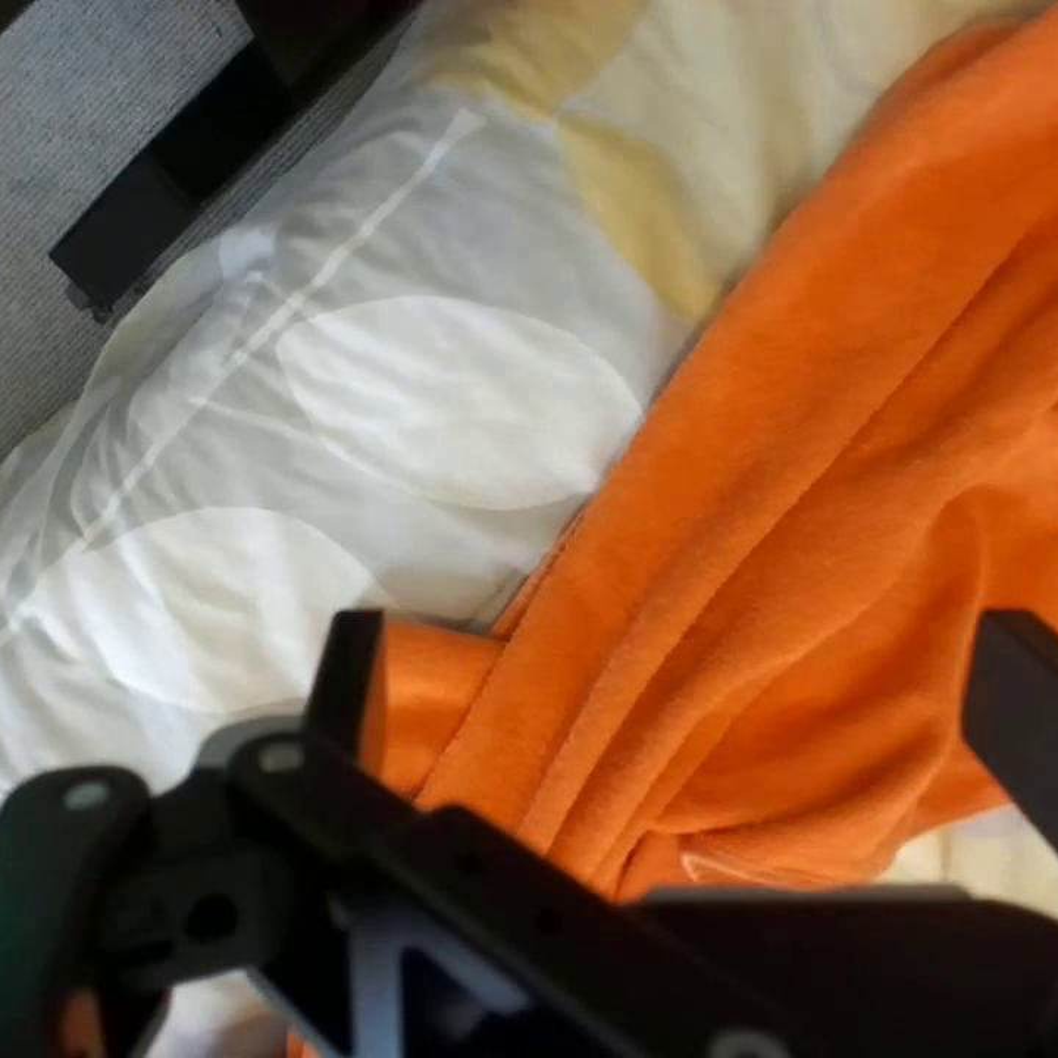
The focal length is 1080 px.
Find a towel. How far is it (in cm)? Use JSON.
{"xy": [1029, 398], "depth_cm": 41.7}
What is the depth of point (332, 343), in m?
0.457
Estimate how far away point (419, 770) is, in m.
0.479
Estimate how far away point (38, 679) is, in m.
0.482
